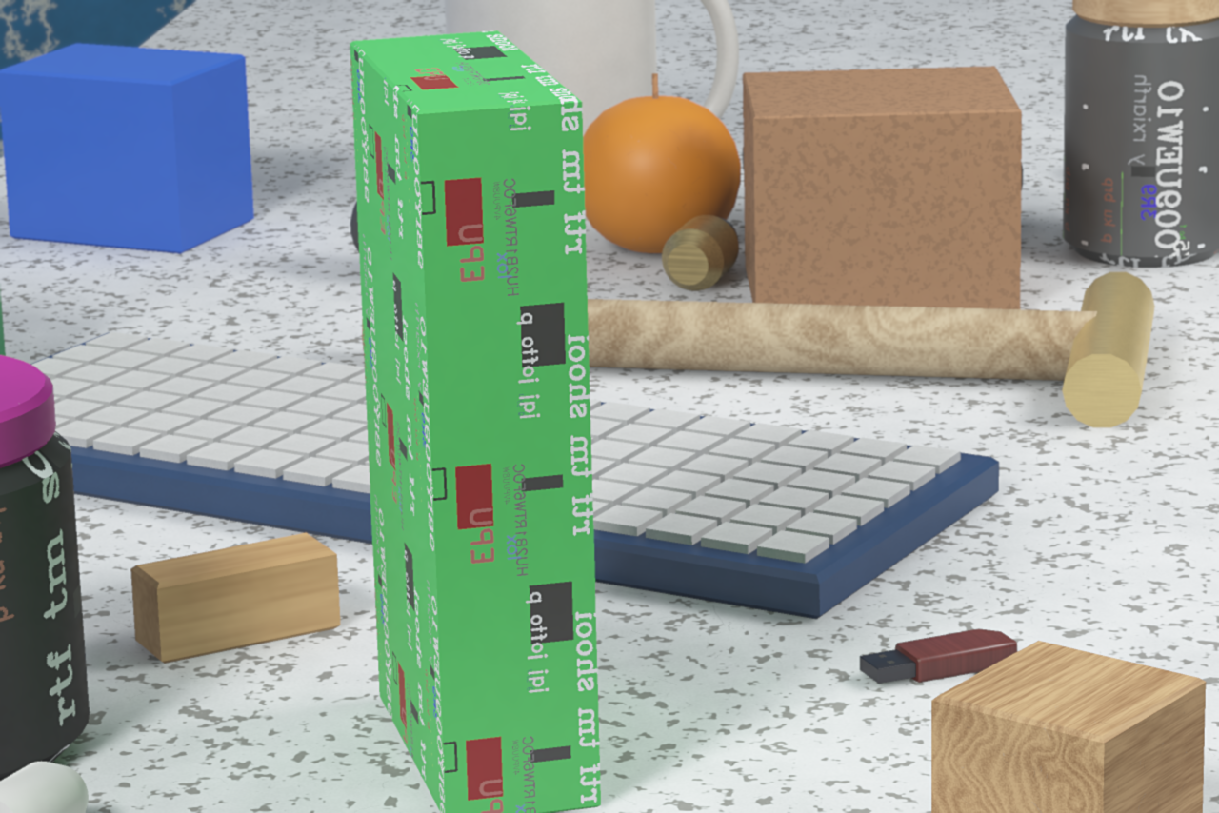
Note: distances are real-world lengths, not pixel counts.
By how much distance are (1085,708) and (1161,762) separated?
0.080 ft

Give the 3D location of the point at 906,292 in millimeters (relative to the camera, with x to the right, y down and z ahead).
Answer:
(113, -43, 1383)

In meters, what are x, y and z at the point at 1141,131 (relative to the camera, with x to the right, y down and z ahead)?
(0.209, -0.108, 1.427)

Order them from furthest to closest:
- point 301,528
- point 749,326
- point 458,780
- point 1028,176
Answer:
1. point 1028,176
2. point 749,326
3. point 301,528
4. point 458,780

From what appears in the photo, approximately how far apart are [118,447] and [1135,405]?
0.34 metres

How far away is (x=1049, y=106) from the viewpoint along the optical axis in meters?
1.74

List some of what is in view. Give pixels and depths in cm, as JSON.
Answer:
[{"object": "keyboard", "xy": [649, 472], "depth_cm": 115.5}]

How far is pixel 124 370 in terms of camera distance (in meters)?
1.28

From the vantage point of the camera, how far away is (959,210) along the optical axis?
1.37 meters

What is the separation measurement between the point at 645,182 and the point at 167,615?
0.46 metres

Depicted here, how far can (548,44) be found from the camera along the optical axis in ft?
4.99

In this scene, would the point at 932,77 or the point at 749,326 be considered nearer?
the point at 749,326

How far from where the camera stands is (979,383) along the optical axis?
1300mm

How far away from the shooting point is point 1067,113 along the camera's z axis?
1453mm

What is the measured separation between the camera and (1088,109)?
143.7 cm

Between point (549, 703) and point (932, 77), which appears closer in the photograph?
point (549, 703)

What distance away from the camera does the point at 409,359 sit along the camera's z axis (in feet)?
3.02

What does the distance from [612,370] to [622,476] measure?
0.18 metres
